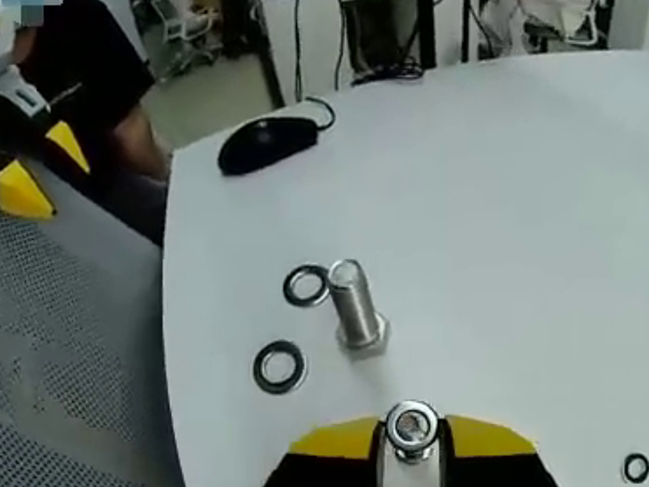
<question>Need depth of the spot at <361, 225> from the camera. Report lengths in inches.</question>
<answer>That's 11 inches.</answer>
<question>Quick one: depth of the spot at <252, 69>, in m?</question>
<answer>Depth: 2.80 meters.</answer>
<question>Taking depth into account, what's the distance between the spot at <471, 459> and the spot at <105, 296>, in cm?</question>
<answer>Straight line: 29 centimeters.</answer>
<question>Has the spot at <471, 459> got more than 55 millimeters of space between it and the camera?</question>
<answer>Yes.</answer>
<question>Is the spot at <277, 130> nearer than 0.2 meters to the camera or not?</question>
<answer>No.</answer>
